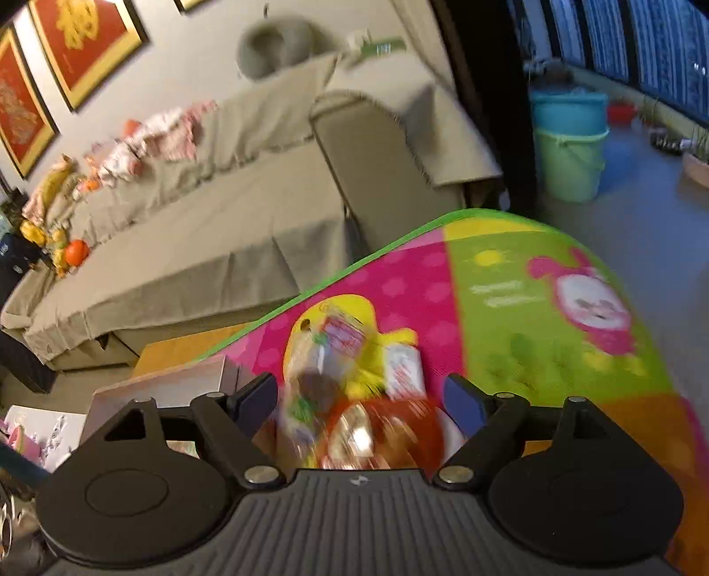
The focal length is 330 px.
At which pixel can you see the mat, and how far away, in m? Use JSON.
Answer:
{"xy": [554, 310], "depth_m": 0.222}

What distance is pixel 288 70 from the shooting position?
953mm

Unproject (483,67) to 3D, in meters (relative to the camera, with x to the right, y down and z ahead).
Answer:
(0.341, -0.635, 0.695)

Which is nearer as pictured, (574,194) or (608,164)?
(574,194)

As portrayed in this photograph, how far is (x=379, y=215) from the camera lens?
634 mm

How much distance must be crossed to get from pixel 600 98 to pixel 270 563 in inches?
51.41

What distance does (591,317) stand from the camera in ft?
0.687

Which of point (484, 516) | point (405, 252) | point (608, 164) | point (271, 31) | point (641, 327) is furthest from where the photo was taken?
point (608, 164)

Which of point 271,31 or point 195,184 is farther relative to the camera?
point 195,184

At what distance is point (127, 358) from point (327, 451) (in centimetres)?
137.2

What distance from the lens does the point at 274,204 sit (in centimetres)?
74.2

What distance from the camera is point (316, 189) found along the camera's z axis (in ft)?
2.354

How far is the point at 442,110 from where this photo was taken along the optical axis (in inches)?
18.43

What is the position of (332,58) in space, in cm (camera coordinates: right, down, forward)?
(-8.8, -81.2, 89.9)

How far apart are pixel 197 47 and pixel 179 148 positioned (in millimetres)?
476

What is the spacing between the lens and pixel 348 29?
3.117ft

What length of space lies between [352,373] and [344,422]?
4.6cm

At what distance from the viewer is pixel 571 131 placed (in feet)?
2.760
